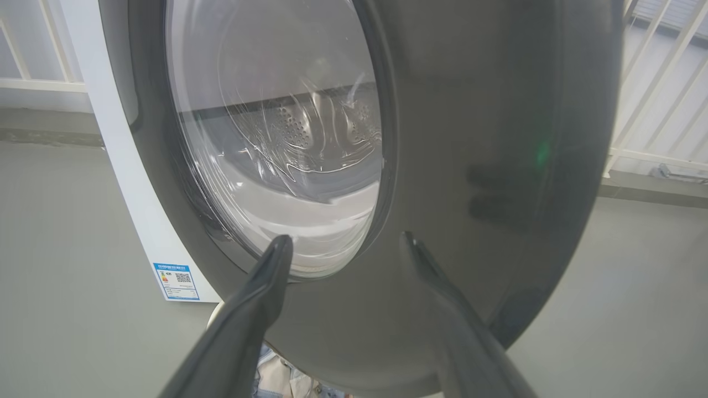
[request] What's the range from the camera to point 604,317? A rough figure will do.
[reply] Somewhere near 0.68 m.
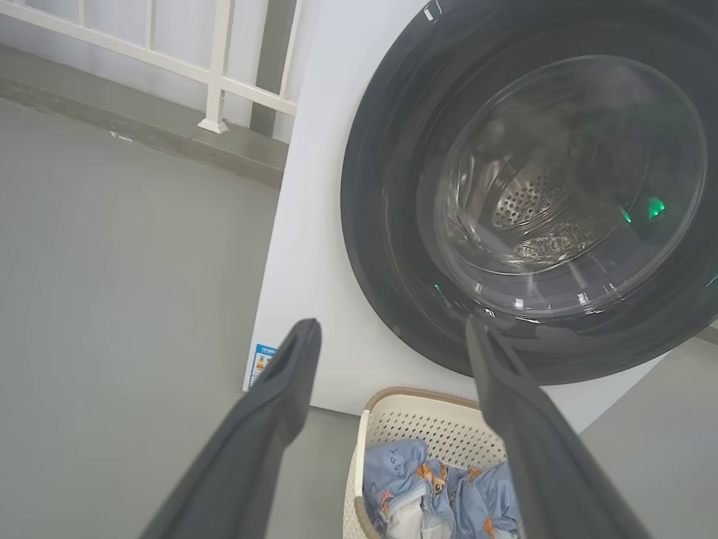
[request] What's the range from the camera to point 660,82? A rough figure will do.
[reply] Somewhere near 0.30 m.
